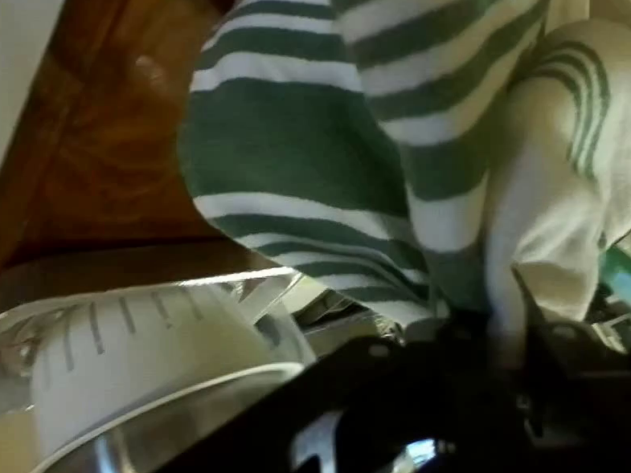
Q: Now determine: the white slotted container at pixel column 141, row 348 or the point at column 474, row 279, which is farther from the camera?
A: The white slotted container at pixel column 141, row 348
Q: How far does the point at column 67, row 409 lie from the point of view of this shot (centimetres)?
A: 47.0 centimetres
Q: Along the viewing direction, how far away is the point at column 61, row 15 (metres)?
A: 0.367 metres
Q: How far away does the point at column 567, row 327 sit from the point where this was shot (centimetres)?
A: 12.3 centimetres
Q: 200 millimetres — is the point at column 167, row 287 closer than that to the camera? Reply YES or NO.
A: NO
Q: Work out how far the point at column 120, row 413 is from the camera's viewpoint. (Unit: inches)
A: 17.5 inches
